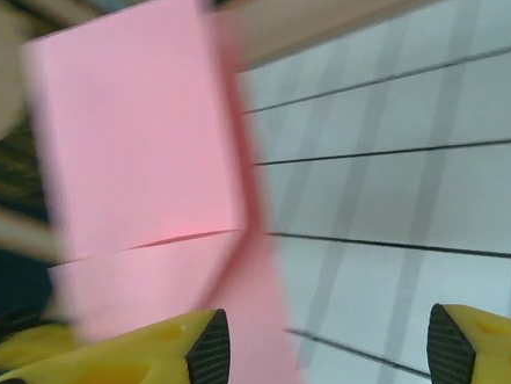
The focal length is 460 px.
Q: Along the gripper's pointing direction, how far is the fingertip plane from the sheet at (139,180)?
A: 3.9 in
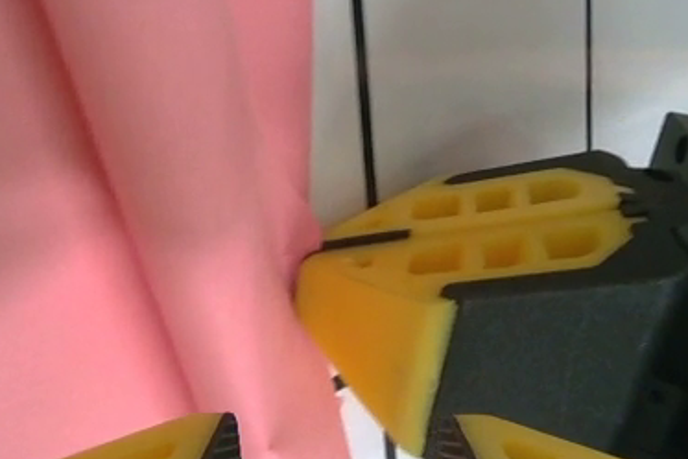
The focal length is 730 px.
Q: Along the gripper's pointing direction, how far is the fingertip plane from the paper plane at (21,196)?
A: 1.2 in
